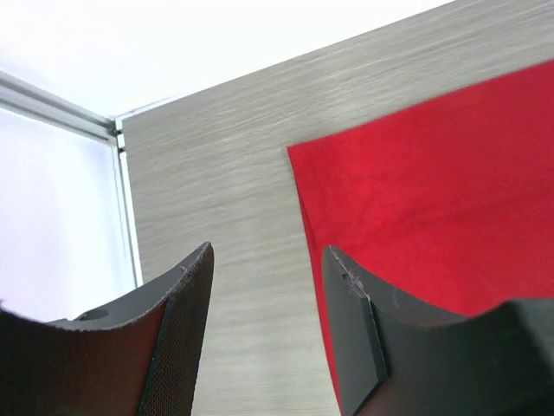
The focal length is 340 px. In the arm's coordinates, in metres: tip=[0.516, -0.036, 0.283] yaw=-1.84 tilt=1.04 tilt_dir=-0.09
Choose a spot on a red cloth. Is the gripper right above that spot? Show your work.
Red cloth: at (434, 192)
Where the gripper would land: (339, 254)
Error right in the picture ≈ 0.106 m
Error up in the picture ≈ 0.066 m
Picture right, in the arm's axes = (cos(yaw), sin(yaw)) = (cos(-1.84), sin(-1.84)) = (-0.266, -0.964)
Picture up, in the arm's axes = (-sin(yaw), cos(yaw)) = (0.964, -0.266)
Move = error right × picture right + error up × picture up = 0.106 × (-0.266, -0.964) + 0.066 × (0.964, -0.266) = (0.035, -0.120) m
Target = tip + move = (0.516, -0.036) + (0.035, -0.120) = (0.551, -0.156) m
Length of the move = √(0.035² + (-0.120)²) = 0.125 m
Lined up (within 0.02 m)? 0.125 ≥ 0.02, so no
